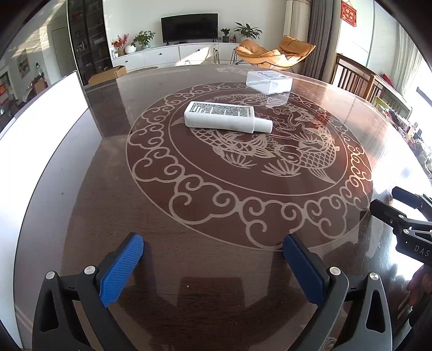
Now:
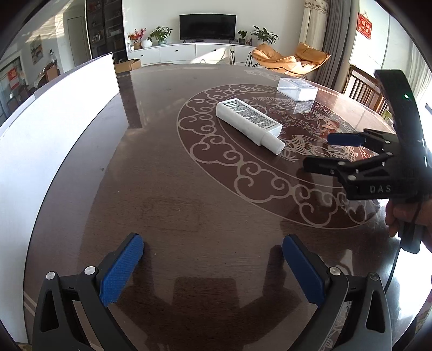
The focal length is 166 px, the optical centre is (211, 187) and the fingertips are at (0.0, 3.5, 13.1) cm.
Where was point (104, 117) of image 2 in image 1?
[72, 137]
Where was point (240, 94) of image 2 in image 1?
[202, 95]
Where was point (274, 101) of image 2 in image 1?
[239, 98]
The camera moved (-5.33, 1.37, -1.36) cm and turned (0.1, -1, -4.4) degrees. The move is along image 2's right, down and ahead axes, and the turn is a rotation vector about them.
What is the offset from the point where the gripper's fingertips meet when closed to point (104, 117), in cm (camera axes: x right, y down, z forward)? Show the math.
Match in image 1: (72, 137)
Lens distortion: too large to triangulate
Depth by eye ~ 22.4 cm
Right of the camera ~ -18.5 cm
Down from the camera ~ -12.0 cm
From the fingertips = (right, down, depth) - fingertips = (-18.5, -12.0, 22.4) - (0.0, 3.5, 13.1) = (-18.5, -15.5, 9.3) cm
Between the fingers? no
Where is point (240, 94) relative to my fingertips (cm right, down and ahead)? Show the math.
Match in image 1: (202, 95)
Lens distortion: too large to triangulate
Depth by eye ~ 27.1 cm
Right of the camera ~ 5.3 cm
Down from the camera ~ -17.3 cm
From the fingertips = (right, down, depth) - fingertips = (5.3, -17.3, 27.1) - (0.0, 3.5, 13.1) = (5.3, -20.8, 14.0) cm
Between the fingers? no
